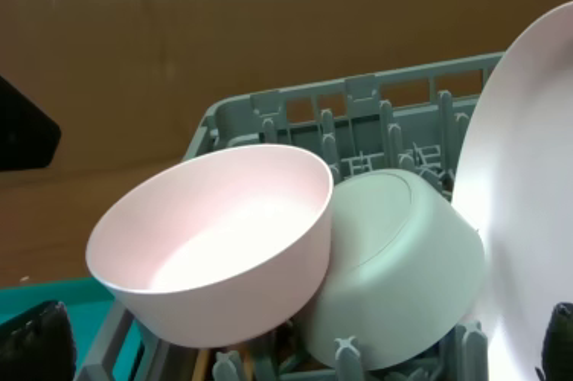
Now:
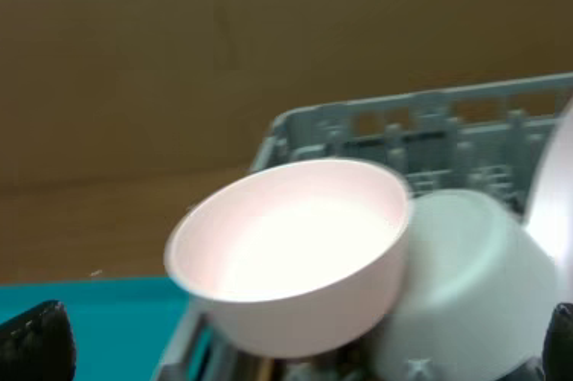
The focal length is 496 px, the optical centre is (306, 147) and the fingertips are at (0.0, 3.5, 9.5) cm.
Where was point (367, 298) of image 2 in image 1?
[292, 280]
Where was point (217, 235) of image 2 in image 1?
[143, 227]
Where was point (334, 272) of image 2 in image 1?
[259, 256]
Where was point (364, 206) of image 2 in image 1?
[290, 189]
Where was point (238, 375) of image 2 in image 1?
[170, 372]
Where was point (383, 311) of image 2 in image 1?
[311, 293]
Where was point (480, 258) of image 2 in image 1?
[405, 233]
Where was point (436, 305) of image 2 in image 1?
[363, 283]
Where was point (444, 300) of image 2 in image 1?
[370, 278]
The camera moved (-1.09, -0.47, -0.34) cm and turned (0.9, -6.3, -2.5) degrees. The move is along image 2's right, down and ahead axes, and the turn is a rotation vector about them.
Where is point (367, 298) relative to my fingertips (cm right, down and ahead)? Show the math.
Match in image 1: (292, 280)
Lens distortion: small
With the camera's turn undone = (292, 280) rotated by (-0.9, 6.3, 2.5) degrees = (341, 289)
Shift in x = 341 - 367 = -26 px
Pixels from centre = 341 - 306 = 35 px
Depth = (focal length * move right - pixels from centre * move ahead) / shift = (496 * (-1.09) - 35 * (-0.34)) / (-26) = (-540.64 - (-11.9)) / (-26) = -528.74 / (-26) = 20.3 cm
Right of the camera = (x - centre x) * depth / focal length = (367 - 306) * 20.3 / 496 = 2.5 cm
Down from the camera = (y - centre y) * depth / focal length = (298 - 147) * 20.3 / 496 = 6.2 cm
From the fingertips = (right, down, depth) - fingertips = (2.5, 6.2, 20.3) - (0.0, 3.5, 9.5) = (2.5, 2.7, 10.8) cm
Between the fingers? no
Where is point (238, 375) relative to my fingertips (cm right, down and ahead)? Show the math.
Match in image 1: (170, 372)
Lens distortion: small
With the camera's turn undone = (170, 372) rotated by (-0.9, 6.3, 2.5) degrees = (217, 371)
Shift in x = 217 - 238 = -21 px
Pixels from centre = 217 - 306 = -89 px
Depth = (focal length * move right - pixels from centre * move ahead) / shift = (496 * (-1.09) - (-89) * (-0.34)) / (-21) = (-540.64 - 30.26) / (-21) = -570.9 / (-21) = 27.2 cm
Right of the camera = (x - centre x) * depth / focal length = (238 - 306) * 27.2 / 496 = -3.7 cm
Down from the camera = (y - centre y) * depth / focal length = (375 - 147) * 27.2 / 496 = 12.5 cm
From the fingertips = (right, down, depth) - fingertips = (-3.7, 12.5, 27.2) - (0.0, 3.5, 9.5) = (-3.7, 9.0, 17.7) cm
Between the fingers? no
